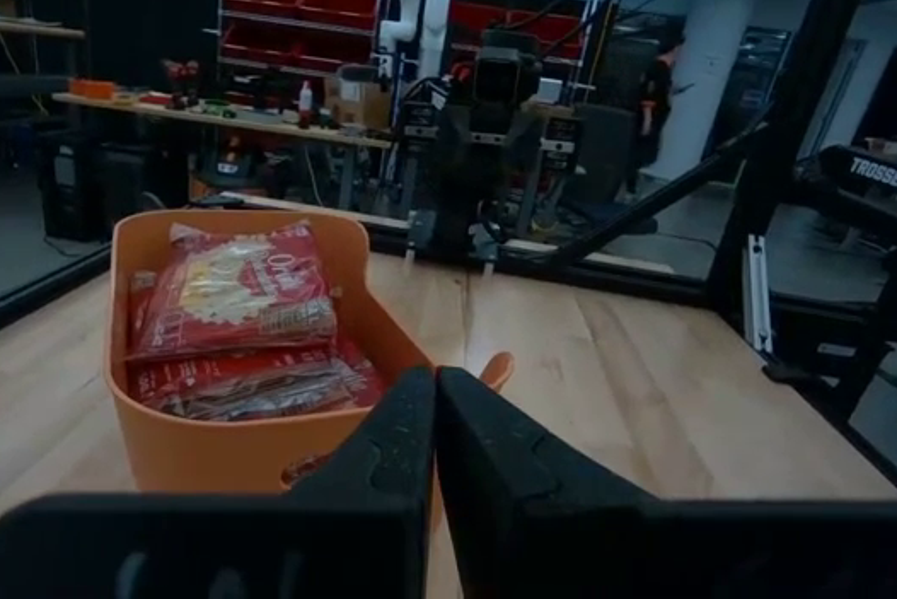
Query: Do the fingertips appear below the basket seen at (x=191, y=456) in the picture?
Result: No.
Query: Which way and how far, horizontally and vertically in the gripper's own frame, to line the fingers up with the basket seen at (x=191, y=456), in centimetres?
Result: 8.3 centimetres to the left, then 6.8 centimetres down.
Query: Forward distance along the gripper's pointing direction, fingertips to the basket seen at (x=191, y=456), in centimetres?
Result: 7.2 centimetres.
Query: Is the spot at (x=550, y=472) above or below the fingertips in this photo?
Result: Below.
